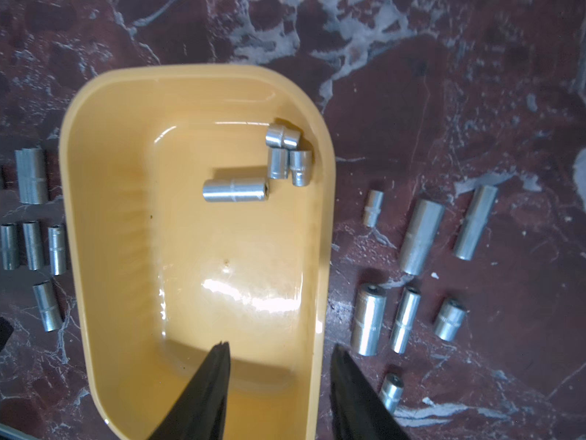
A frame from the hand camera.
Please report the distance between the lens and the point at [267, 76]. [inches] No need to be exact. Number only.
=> 5
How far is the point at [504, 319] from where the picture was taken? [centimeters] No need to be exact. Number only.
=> 19
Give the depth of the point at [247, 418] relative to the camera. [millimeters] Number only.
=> 202
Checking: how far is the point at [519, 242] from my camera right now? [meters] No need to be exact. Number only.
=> 0.18
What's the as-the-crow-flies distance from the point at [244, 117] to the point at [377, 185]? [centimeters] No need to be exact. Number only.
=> 11
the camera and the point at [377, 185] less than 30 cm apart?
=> yes
